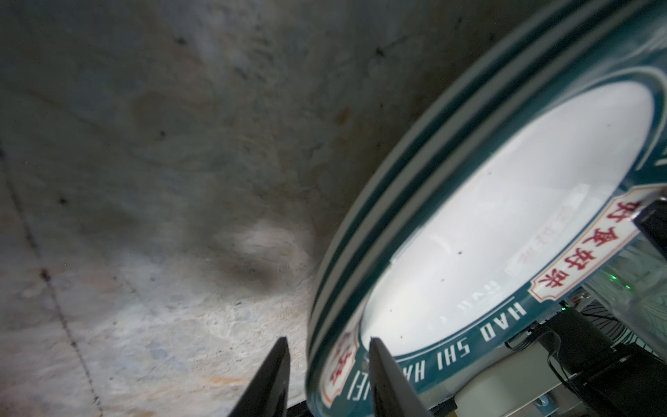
What would it take, sideways and vertically, for the arm to point at the lettered plate near (x=494, y=210) in cm? -> right by 7.4 centimetres; up by 4.3 centimetres
How far in the gripper's pointing direction does the lettered plate near (x=494, y=210) lie beyond the fingertips in cm? -> 3.0 centimetres
